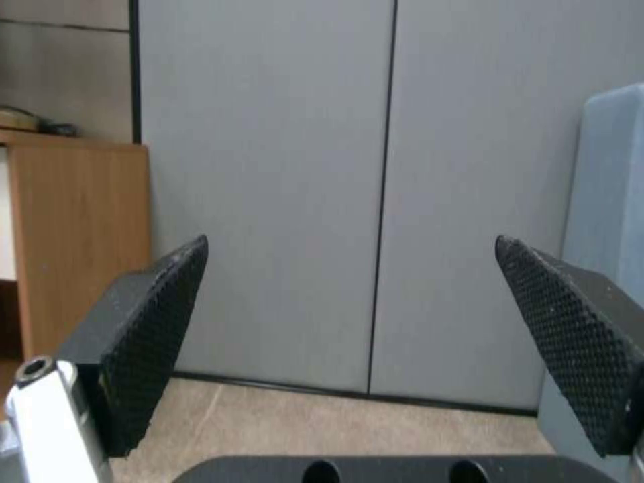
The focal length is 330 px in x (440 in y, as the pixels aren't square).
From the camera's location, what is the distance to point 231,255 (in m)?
0.804

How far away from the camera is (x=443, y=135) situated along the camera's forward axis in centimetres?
70.2

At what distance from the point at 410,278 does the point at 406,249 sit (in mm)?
54

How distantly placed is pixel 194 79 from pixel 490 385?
88.8cm

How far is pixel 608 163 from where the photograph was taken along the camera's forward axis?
2.027 feet

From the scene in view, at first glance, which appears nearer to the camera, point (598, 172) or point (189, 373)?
point (598, 172)

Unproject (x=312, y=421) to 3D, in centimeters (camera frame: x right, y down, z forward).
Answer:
(-2.6, 31.6, 76.3)

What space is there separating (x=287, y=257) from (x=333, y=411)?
0.302m

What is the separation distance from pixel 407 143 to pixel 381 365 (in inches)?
16.26

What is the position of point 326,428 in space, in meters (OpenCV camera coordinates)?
(0.007, 0.319, 0.742)

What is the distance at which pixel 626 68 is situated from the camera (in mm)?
640

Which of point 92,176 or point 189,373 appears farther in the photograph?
point 189,373

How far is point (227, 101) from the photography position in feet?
2.406

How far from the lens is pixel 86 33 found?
0.731m

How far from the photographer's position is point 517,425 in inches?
30.90

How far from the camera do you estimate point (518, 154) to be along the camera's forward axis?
69.3 centimetres

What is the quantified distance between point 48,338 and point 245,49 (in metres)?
0.542

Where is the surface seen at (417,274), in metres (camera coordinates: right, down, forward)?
(0.221, 0.060, 0.769)

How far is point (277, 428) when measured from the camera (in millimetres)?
732

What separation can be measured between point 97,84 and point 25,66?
171 millimetres
